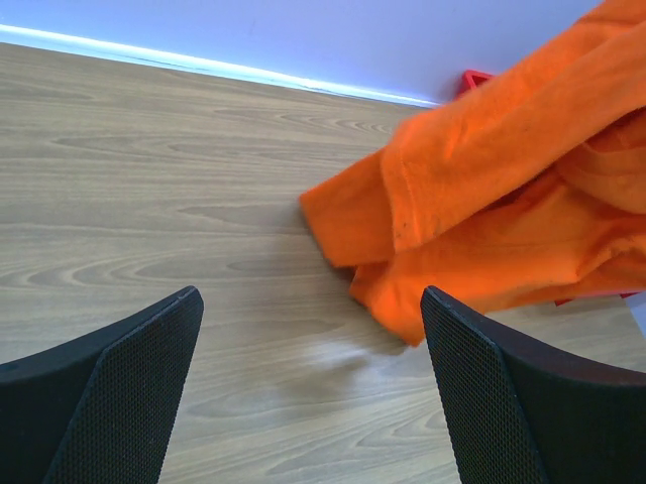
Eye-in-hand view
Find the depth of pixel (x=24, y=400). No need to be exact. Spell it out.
Six centimetres
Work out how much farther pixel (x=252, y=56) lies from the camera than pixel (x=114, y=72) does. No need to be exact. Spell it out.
Eight centimetres
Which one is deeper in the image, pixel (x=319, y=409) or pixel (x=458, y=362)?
Pixel (x=319, y=409)
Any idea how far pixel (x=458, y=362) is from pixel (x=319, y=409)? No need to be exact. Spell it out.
Thirty-four centimetres
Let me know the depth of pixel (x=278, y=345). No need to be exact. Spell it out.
Forty-three centimetres
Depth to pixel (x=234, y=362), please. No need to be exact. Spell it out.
Forty-one centimetres
